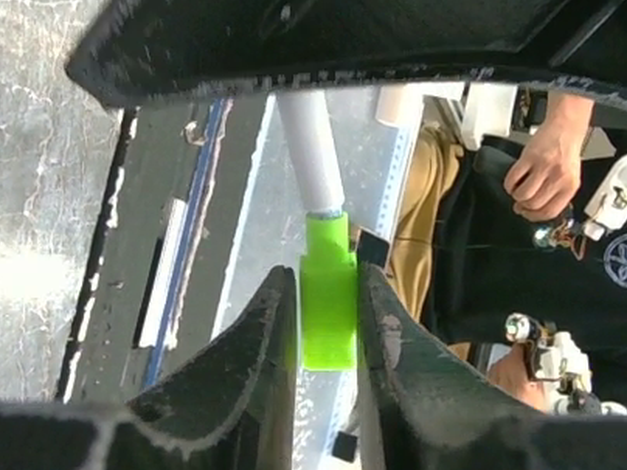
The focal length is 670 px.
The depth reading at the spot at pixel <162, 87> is 120 millimetres.
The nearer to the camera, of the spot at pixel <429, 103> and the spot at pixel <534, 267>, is the spot at pixel <429, 103>.
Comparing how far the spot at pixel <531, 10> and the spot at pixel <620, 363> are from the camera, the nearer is the spot at pixel <531, 10>.
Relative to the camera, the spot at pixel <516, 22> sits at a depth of 114 millimetres.
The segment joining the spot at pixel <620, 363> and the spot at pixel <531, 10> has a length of 1066 millimetres.
